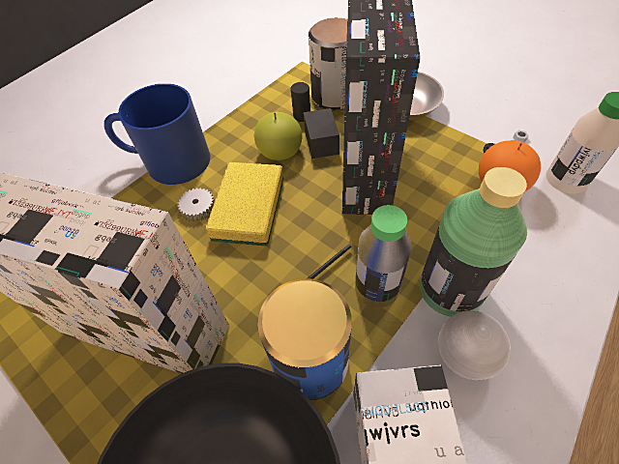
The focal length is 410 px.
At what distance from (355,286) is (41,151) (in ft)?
1.700

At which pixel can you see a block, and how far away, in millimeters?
(321, 133), 547 millimeters

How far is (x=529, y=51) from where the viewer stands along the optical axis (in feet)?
2.289

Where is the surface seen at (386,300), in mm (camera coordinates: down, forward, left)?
(71, 423, -80)

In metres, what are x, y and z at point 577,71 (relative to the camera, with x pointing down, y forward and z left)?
(-0.262, 0.660, -0.436)

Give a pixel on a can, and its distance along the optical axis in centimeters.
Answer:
(307,335), 30.8 centimeters

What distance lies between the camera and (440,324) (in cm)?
42.5

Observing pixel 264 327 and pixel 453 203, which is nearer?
pixel 264 327

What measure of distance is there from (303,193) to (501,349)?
0.968 ft

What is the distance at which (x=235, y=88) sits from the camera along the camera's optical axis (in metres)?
0.679

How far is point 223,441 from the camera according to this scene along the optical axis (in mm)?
365

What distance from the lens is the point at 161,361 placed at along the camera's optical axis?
0.385 m

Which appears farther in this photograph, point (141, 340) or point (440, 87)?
point (440, 87)

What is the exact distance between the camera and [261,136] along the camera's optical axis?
0.531 metres

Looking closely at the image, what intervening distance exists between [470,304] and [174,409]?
11.53 inches

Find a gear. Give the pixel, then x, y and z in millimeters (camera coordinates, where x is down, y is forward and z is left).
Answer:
[196,204], at (-35, 516, 143)

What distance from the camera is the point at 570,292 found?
438mm

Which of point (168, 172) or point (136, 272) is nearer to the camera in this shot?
point (136, 272)

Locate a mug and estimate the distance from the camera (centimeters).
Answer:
[167, 143], 49.9 centimeters

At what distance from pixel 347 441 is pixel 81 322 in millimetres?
257

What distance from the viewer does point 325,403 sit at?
0.383 meters
